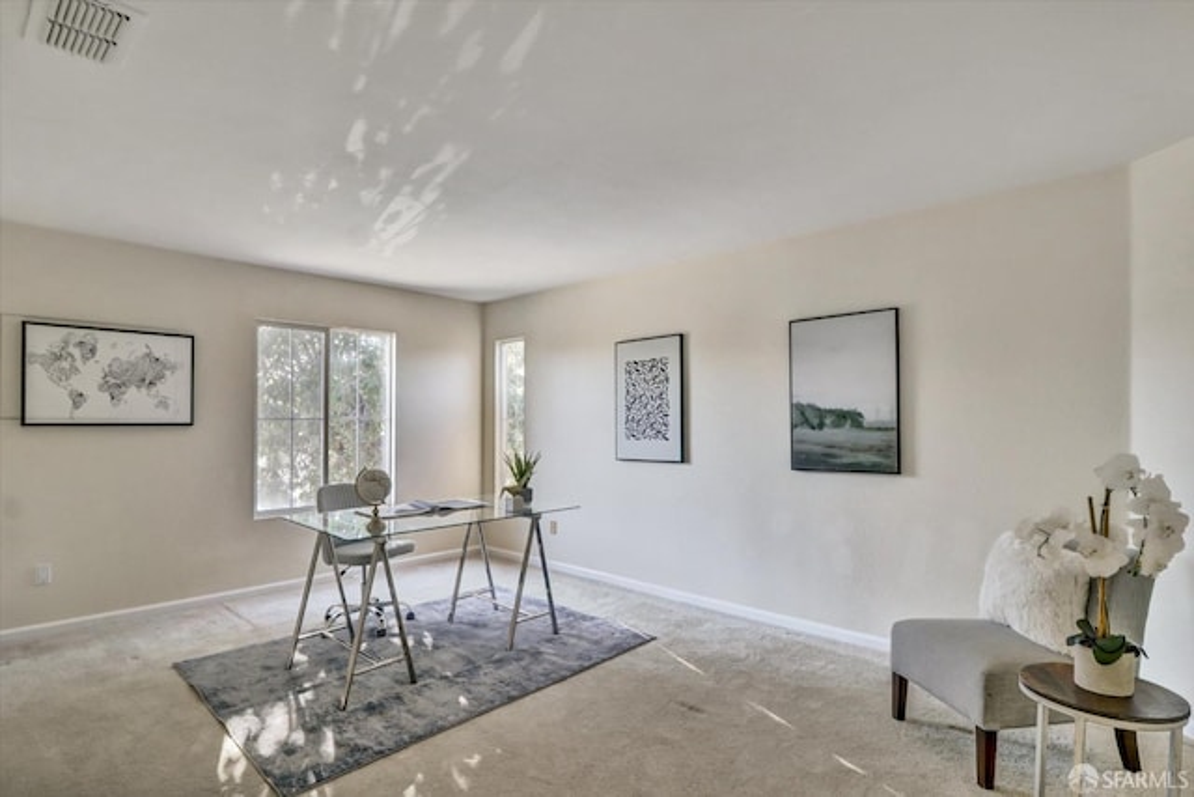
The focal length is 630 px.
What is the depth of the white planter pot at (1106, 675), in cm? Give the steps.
Edge pixels: (1073, 672), (1137, 672)
True span ≈ 18.3 cm
Apparent span = 1137 - 1073 = 64 px
Depth = focal length * true span / apparent span = 630 * 18.3 / 64 = 180.1 cm
